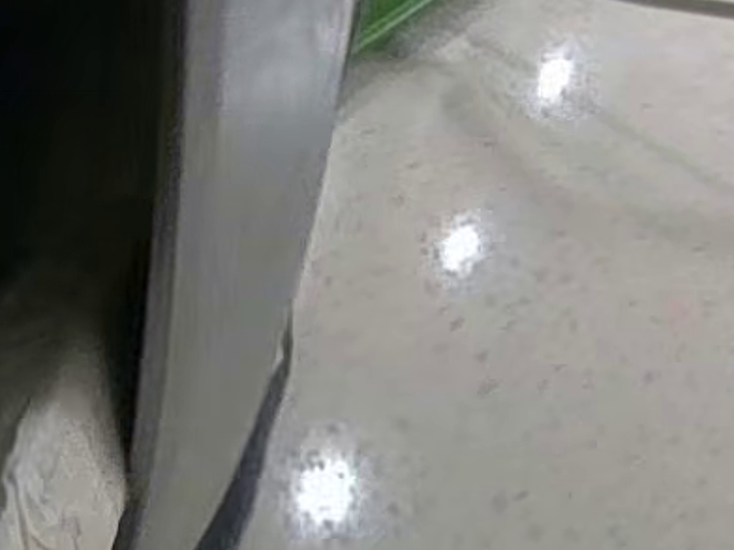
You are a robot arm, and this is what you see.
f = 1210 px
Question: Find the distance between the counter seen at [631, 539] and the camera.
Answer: 31.9 cm

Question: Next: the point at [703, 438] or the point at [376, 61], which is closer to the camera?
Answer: The point at [703, 438]

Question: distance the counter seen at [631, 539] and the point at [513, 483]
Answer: 3.5 cm

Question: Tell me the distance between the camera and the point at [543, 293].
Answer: 38.7 cm

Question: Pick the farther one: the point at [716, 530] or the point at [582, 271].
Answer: The point at [582, 271]

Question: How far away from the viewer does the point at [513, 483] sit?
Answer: 32.5 cm

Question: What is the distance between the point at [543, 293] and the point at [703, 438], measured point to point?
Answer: 7.0 cm

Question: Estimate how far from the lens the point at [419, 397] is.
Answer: 34.3 cm

